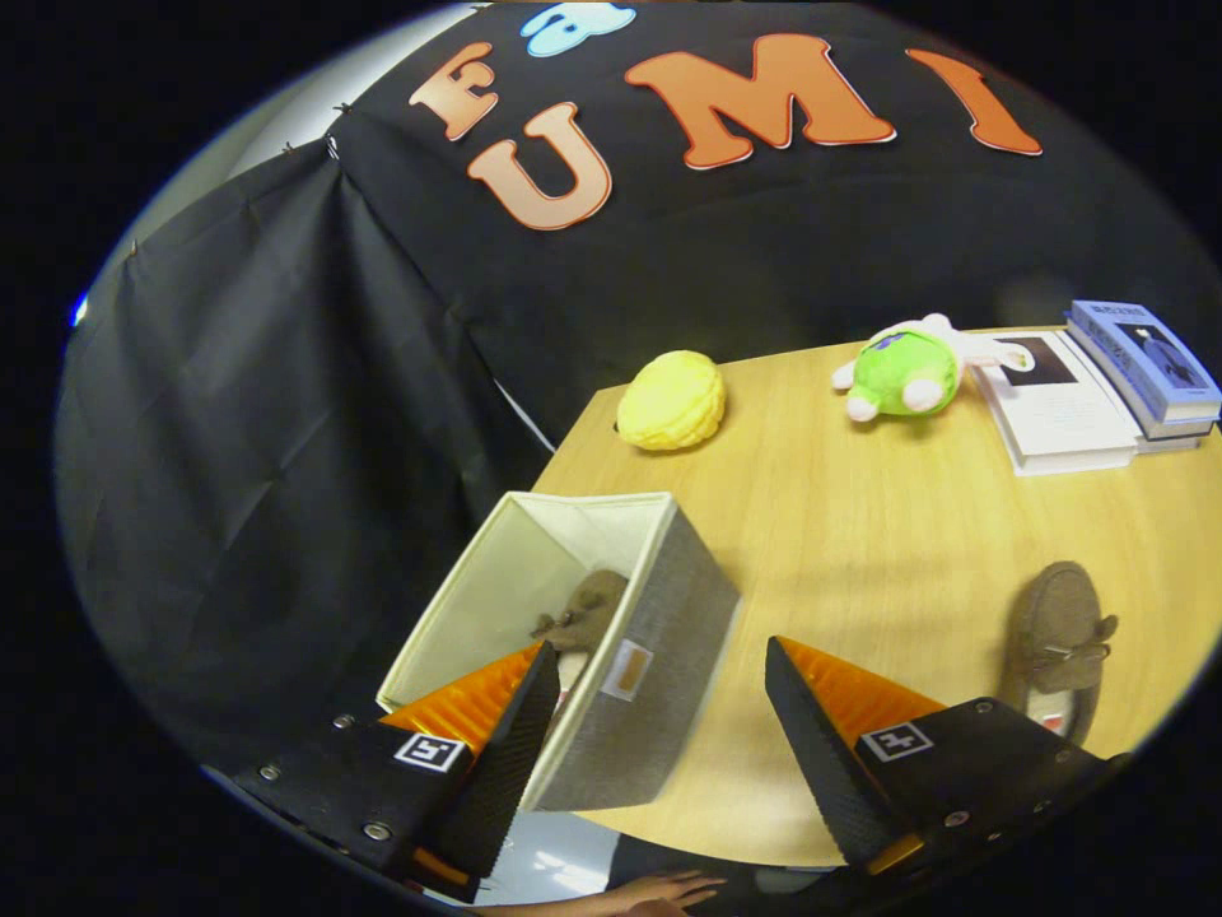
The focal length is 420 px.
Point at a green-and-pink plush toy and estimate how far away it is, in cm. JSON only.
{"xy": [904, 373], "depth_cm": 36.7}
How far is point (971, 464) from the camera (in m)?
0.347
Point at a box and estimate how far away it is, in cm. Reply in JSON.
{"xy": [547, 539], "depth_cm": 40.3}
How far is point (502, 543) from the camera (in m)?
0.359
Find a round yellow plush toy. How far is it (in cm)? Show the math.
Position in the image: (672, 405)
Edges: (620, 400), (724, 400)
Span in the image = 724 - 620 = 104 px
Real span ≈ 14.3 cm
Depth = focal length * real span / span in the image = 420 * 14.3 / 104 = 57.8 cm
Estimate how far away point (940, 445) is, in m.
0.387
